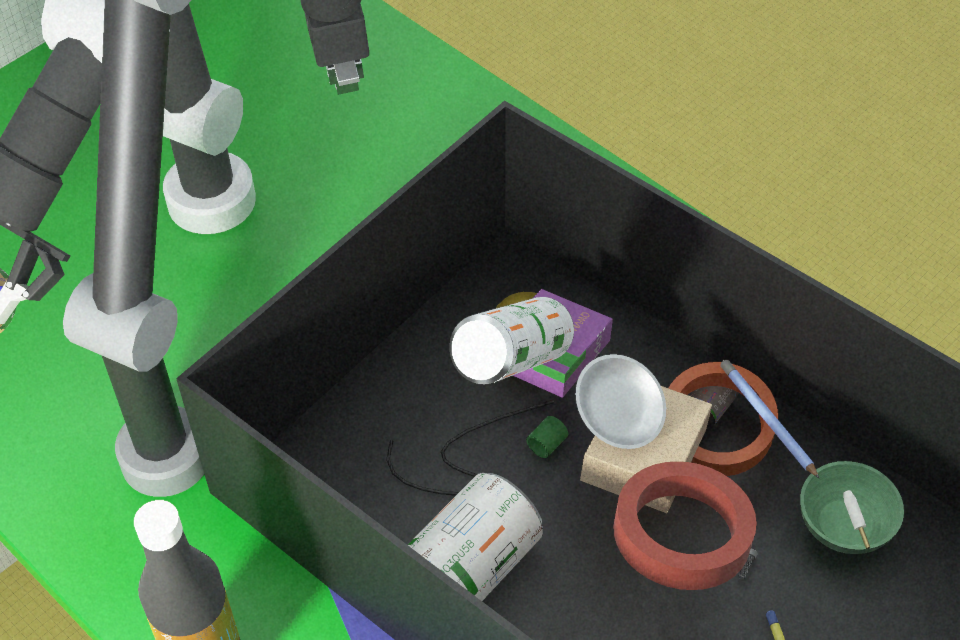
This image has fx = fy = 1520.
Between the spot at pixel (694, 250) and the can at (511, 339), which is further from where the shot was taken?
spot at pixel (694, 250)
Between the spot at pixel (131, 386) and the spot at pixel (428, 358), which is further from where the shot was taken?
spot at pixel (428, 358)
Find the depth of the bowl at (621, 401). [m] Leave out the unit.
1.24
